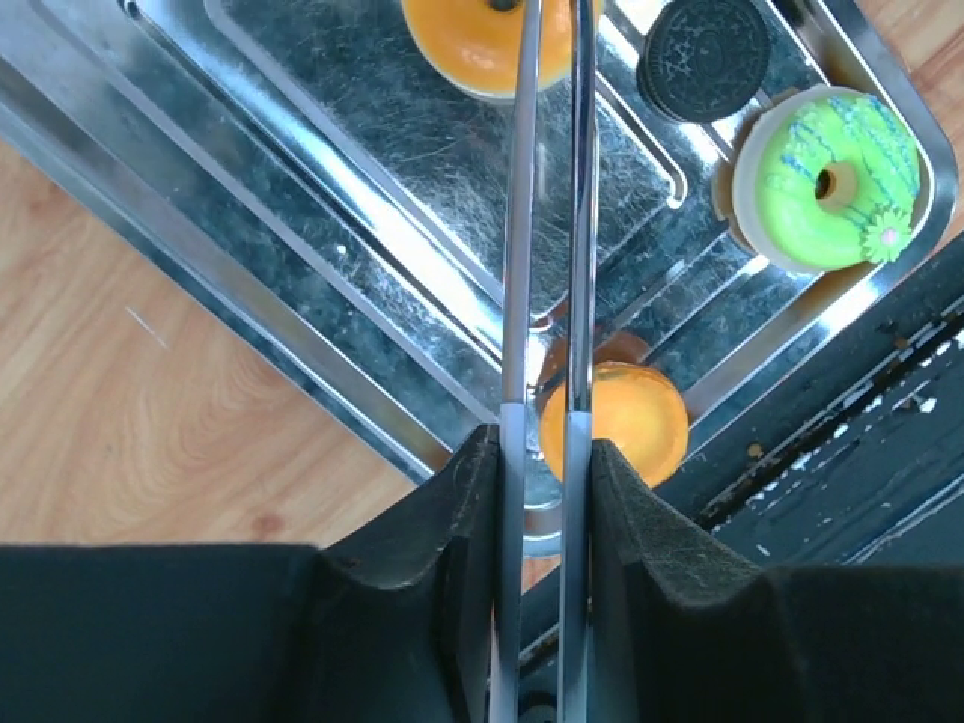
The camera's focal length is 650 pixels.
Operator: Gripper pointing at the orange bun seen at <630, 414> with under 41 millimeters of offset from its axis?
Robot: No
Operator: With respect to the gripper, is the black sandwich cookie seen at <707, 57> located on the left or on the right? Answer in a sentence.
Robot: That's right.
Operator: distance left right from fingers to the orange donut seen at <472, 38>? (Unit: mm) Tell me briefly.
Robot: About 28 millimeters to the left.
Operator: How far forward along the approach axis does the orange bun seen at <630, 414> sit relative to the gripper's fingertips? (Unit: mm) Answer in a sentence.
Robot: It's 76 millimeters.
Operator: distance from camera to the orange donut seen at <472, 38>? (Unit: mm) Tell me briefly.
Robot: Roughly 218 millimeters from the viewpoint.
